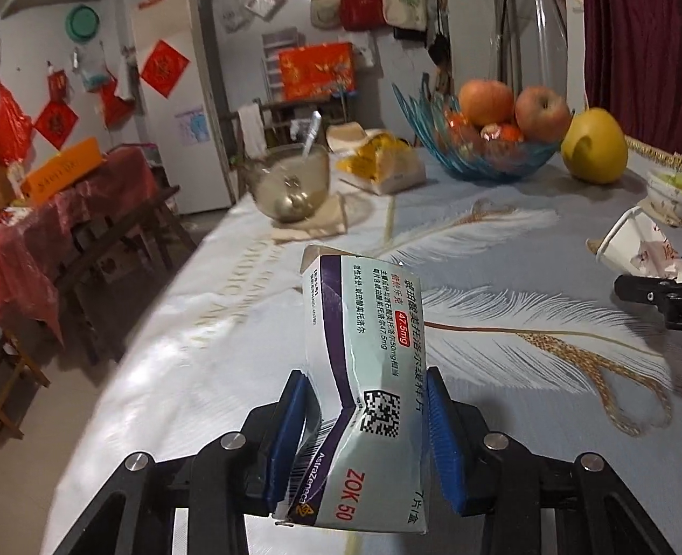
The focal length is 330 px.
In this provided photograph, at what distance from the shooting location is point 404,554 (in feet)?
0.355

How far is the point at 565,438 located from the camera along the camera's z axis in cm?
13.6

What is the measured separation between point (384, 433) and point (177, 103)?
2.504 m

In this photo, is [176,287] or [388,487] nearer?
[388,487]

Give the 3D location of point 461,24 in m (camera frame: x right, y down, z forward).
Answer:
(0.745, -1.682, 1.602)

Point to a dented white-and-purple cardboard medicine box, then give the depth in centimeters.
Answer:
(360,381), 10.6 centimeters

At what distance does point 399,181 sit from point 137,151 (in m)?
1.631

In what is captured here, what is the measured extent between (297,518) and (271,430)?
0.028m

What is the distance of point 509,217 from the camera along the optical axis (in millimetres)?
339

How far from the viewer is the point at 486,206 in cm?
36.6

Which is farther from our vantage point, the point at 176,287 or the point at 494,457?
the point at 176,287

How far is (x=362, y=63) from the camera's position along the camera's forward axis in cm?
189.1

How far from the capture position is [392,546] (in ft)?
0.369

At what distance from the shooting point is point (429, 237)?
318 millimetres

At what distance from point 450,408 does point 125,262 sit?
2.321 meters

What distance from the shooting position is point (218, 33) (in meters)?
1.852

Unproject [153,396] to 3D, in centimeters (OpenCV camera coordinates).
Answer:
(-13.9, 8.4, 20.3)

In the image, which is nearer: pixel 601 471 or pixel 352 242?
pixel 601 471
